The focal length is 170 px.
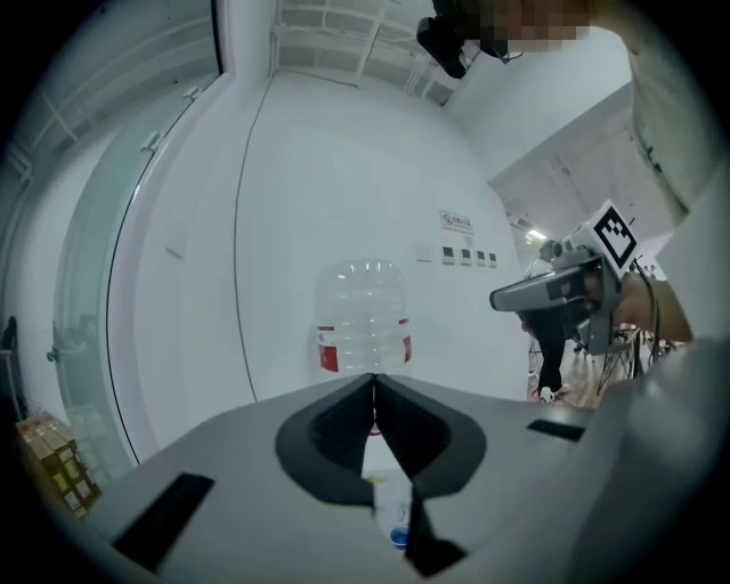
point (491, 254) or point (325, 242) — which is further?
point (491, 254)

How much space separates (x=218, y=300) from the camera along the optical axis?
18.54 inches

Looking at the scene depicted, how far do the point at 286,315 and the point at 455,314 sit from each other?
73.4 centimetres

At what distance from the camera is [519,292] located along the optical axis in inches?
5.77

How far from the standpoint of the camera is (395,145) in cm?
83.9

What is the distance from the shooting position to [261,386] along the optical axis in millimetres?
478

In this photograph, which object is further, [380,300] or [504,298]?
[380,300]

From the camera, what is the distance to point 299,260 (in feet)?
1.919

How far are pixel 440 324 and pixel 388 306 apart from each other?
48.1cm

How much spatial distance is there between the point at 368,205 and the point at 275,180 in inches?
16.26

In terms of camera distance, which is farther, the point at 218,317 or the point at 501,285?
the point at 501,285

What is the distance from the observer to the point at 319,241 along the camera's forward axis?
2.030ft

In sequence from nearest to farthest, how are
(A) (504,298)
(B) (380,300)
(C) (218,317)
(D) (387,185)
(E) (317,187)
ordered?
(A) (504,298) → (B) (380,300) → (C) (218,317) → (E) (317,187) → (D) (387,185)

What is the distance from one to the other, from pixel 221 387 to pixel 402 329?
614 millimetres

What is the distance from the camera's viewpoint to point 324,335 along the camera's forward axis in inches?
14.57

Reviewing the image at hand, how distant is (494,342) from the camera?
840 mm

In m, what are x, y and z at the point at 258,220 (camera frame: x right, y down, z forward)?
(-0.403, -0.262, 0.550)

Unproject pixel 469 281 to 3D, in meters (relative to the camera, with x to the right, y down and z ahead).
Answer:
(0.544, -0.053, 0.836)

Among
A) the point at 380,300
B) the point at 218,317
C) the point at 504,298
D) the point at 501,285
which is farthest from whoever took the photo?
the point at 501,285

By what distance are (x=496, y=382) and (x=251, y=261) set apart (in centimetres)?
137.2

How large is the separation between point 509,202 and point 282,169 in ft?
14.670

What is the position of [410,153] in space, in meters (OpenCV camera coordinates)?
(0.261, -0.838, 0.863)

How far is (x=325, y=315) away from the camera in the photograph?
0.373m
